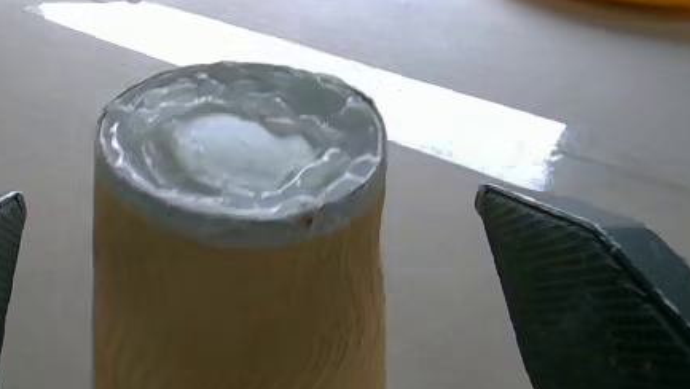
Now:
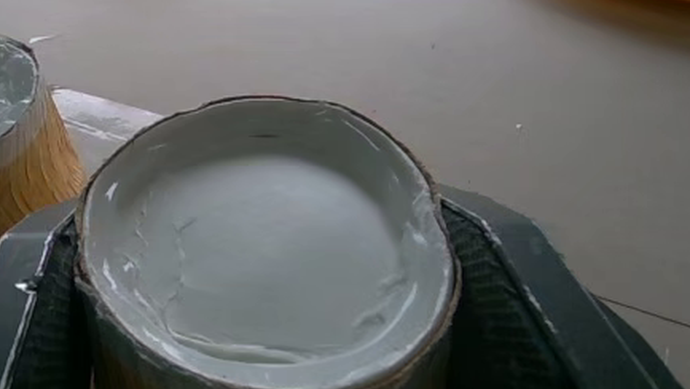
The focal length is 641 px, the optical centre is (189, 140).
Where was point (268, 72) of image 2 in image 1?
[286, 5]
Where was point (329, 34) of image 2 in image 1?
out of view
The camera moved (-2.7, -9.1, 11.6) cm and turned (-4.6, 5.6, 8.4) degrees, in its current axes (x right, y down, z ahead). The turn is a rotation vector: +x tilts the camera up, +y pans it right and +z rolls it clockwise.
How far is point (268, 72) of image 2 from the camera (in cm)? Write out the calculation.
In image 1: (286, 5)
Lens distortion: small
Corrected for the turn = (286, 5) rotated by (4.6, -5.6, -8.4) degrees = (199, -57)
Disparity in y = -57 - 72 = -129 px
Pixels from centre = -57 - 140 = -197 px
Depth = (focal length · move down - pixels from centre · move ahead) / disparity = (641 · (-9.1) - (-197) · 11.6) / (-129) = (-5833.1 - (-2285.2)) / (-129) = -3547.9 / (-129) = 27.5 cm
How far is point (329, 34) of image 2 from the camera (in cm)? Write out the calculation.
In image 1: out of view, so can't triangulate
Estimated depth ≈ 30.0 cm
